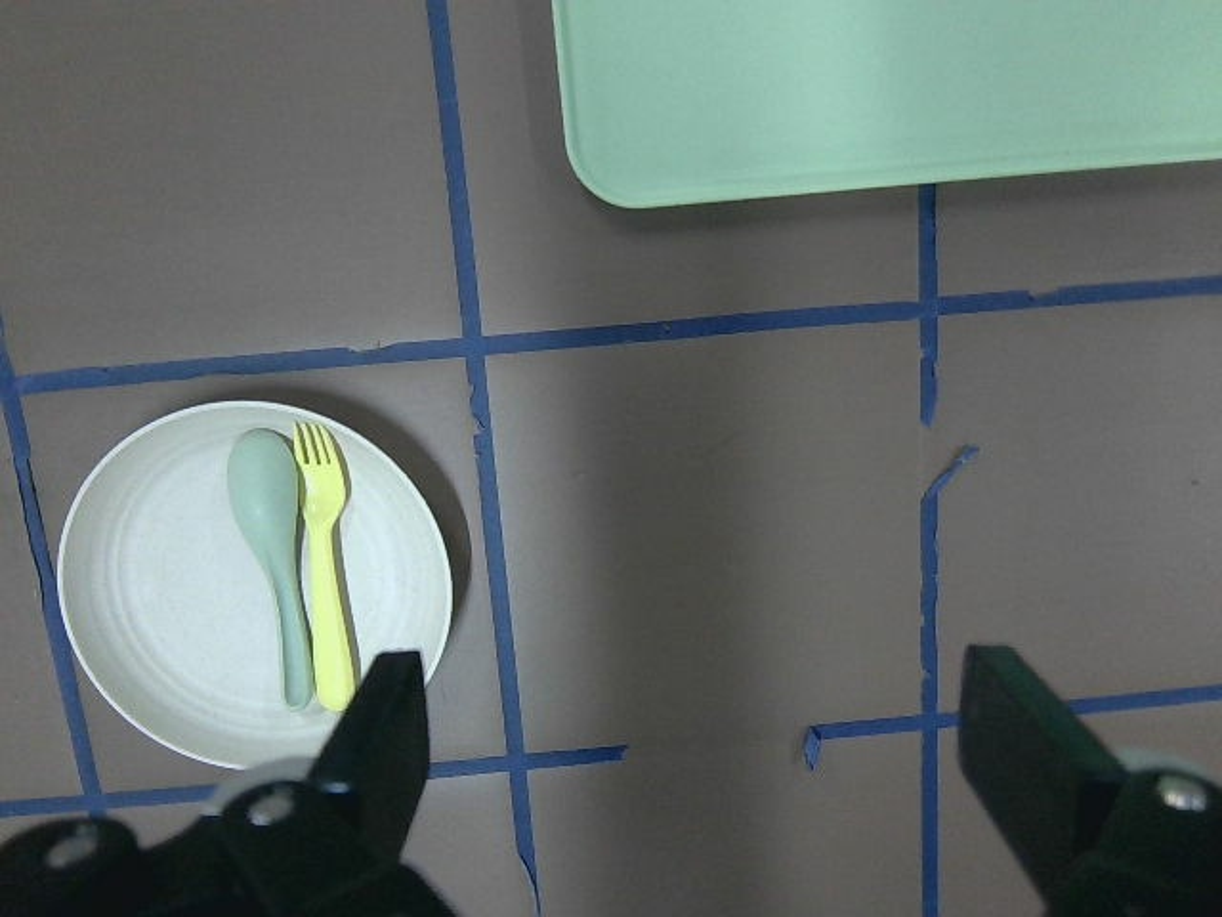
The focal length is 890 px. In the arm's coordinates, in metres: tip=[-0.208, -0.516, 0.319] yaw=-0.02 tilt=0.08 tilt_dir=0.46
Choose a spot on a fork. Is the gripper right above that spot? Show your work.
Fork: pixel (316, 449)
Going straight down, the gripper lands at: (619, 427)
Offset right in the image ≈ -0.158 m
Offset up in the image ≈ -0.007 m
Image right, in the arm's axes = (cos(yaw), sin(yaw)) = (cos(-0.02), sin(-0.02)) = (1.000, -0.020)
Image up, in the arm's axes = (-sin(yaw), cos(yaw)) = (0.020, 1.000)
Move = offset right × image right + offset up × image up = -0.158 × (1.000, -0.020) + (-0.007) × (0.020, 1.000) = (-0.158, -0.004) m
New position = tip + move = (-0.208, -0.516) + (-0.158, -0.004) = (-0.366, -0.520) m
Distance to move = √((-0.158)² + (-0.004)²) = 0.158 m
Lined up (within 0.02 m)? 0.158 ≥ 0.02, so no
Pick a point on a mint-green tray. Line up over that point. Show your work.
Mint-green tray: pixel (697, 100)
Going straight down, the gripper lands at: (619, 427)
Offset right in the image ≈ 0.042 m
Offset up in the image ≈ 0.163 m
Image right, in the arm's axes = (cos(yaw), sin(yaw)) = (cos(-0.02), sin(-0.02)) = (1.000, -0.020)
Image up, in the arm's axes = (-sin(yaw), cos(yaw)) = (0.020, 1.000)
Move = offset right × image right + offset up × image up = 0.042 × (1.000, -0.020) + 0.163 × (0.020, 1.000) = (0.045, 0.162) m
New position = tip + move = (-0.208, -0.516) + (0.045, 0.162) = (-0.163, -0.354) m
Distance to move = √(0.045² + 0.162²) = 0.168 m
Lined up to begin with (within 0.02 m)? 0.168 ≥ 0.02, so no
